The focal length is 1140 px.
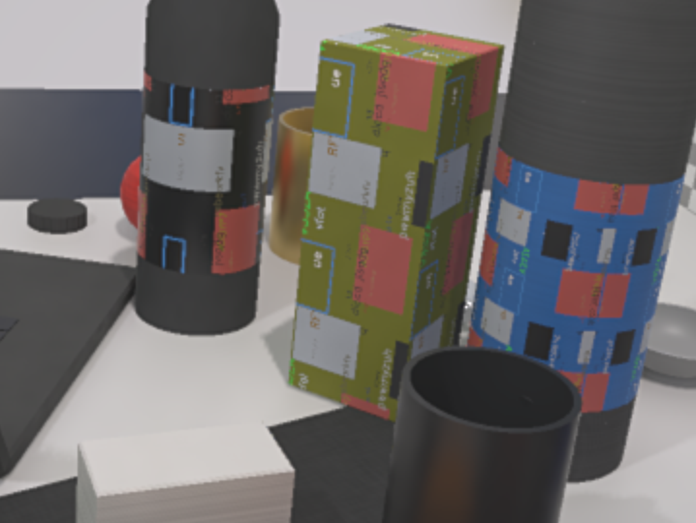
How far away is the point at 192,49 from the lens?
611 mm

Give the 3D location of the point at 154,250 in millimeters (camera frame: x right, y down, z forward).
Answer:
(-114, -6, 663)

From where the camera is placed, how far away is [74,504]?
50.2 centimetres

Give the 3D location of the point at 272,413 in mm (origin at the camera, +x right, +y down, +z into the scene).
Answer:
(-40, 80, 599)

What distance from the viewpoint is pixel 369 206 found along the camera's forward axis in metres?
0.570

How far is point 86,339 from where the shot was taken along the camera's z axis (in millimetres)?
628

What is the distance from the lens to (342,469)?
553 mm

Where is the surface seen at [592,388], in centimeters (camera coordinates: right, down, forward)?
(11.6, 6.0, 54.9)

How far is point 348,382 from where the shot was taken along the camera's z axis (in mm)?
607

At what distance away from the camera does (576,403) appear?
42.4 centimetres

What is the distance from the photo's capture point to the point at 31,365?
595 mm

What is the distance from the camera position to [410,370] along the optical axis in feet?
1.423
